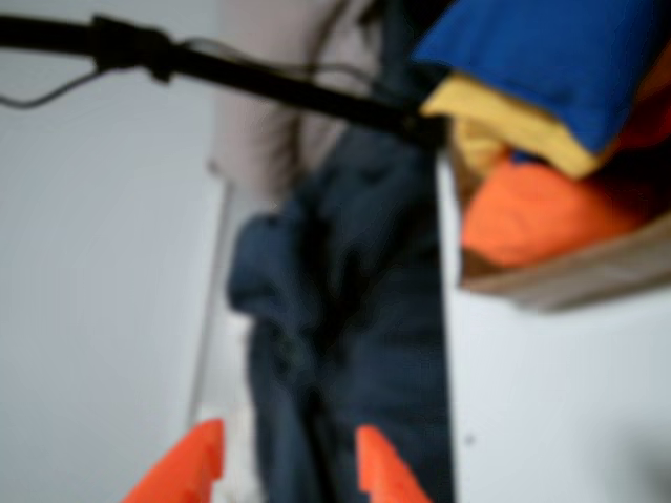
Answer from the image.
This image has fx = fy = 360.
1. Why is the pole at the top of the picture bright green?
It is black, not green.
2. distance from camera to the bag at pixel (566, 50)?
118 millimetres.
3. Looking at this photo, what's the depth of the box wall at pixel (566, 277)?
171 millimetres.
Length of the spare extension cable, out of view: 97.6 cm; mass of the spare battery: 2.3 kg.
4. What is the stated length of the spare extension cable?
The stated length of the spare extension cable is 97.6 cm.
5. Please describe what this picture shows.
The blurry picture shows orange gripper tips at the bottom edge, white surfaces with dark fabric between them, a black pole with a cable, and a brown box holding blue, yellow and orange fabric items.
